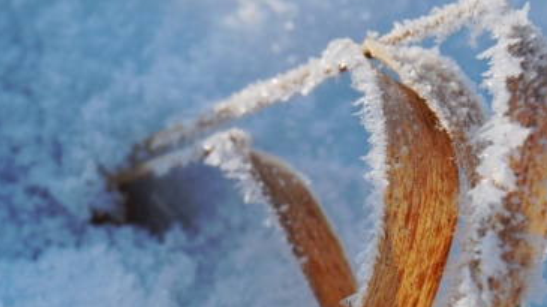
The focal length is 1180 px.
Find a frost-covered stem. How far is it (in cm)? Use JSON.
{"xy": [234, 110], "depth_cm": 21.7}
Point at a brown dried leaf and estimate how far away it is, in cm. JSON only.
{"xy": [394, 268], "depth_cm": 16.3}
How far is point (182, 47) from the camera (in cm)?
24.9
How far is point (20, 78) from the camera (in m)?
0.241
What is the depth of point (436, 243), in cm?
16.6
